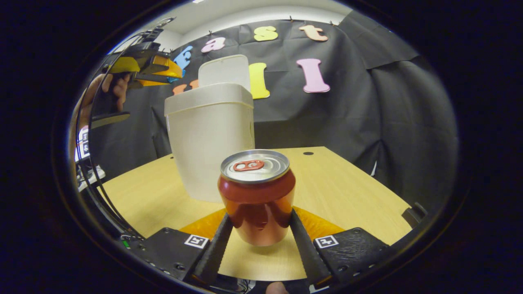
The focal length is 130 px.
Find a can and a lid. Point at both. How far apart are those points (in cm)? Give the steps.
Can: at (256, 182), depth ≈ 7.9 cm
Lid: at (253, 166), depth ≈ 9.2 cm
Difference in the image plane ≈ 1.0 cm
Depth difference = 9.2 - 7.9 = 1.3 cm
Total distance = √(difference in the image plane² + depth difference²) = √(1.0² + 1.3²) = 1.6 cm
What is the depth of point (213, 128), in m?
0.23
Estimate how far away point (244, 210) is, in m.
0.08
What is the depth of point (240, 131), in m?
0.26
